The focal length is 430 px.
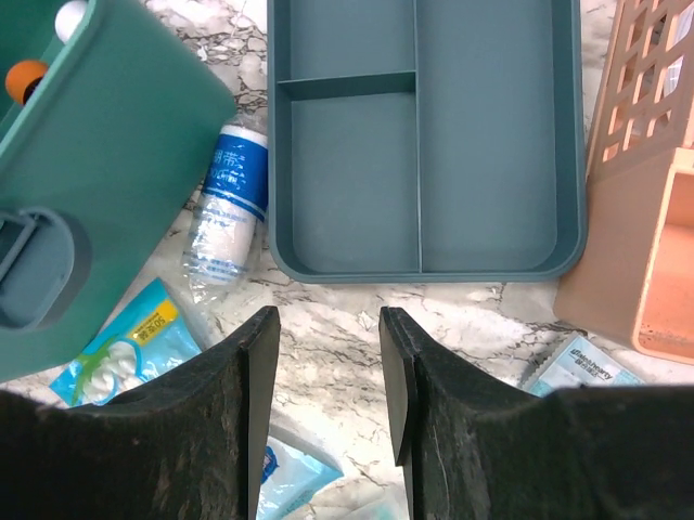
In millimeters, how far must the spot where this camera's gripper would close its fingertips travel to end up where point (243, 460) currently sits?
65

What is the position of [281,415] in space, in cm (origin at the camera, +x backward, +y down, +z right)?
(-25.2, 9.1, -4.0)

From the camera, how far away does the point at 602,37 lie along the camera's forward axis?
0.738ft

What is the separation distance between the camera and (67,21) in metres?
0.233

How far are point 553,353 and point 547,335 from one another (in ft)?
0.044

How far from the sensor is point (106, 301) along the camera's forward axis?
0.811 ft

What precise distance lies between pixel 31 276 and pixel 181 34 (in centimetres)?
17.6

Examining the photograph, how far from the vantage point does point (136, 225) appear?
226mm

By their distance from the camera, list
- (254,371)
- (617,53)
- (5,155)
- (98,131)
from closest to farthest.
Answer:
1. (254,371)
2. (5,155)
3. (98,131)
4. (617,53)

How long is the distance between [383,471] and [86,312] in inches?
7.42

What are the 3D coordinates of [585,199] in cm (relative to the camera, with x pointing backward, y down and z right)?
(-20.2, -3.0, 11.3)

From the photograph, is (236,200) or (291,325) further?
(291,325)

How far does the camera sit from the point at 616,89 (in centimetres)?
20.7

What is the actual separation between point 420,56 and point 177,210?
16.5 cm

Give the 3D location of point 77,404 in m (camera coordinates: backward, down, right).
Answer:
(-0.252, 0.085, -0.162)

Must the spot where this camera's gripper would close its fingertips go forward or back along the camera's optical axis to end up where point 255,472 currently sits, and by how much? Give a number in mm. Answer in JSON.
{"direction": "back", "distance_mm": 45}

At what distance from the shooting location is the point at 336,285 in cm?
24.7

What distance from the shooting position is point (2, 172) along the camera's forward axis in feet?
0.470

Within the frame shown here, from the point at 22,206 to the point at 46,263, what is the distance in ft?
0.087

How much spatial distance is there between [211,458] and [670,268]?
24.0 cm

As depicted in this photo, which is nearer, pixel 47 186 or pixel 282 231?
pixel 47 186

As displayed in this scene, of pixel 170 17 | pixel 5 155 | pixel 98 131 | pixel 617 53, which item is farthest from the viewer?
pixel 170 17

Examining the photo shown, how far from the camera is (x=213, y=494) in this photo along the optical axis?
2.83 inches

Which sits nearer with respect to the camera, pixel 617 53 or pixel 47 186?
pixel 47 186

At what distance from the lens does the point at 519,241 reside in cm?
22.9

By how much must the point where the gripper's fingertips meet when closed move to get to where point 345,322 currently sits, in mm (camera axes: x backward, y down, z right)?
(-97, 16, 5)

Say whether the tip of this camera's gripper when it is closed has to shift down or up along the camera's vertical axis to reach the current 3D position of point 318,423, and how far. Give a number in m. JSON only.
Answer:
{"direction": "down", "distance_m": 0.076}
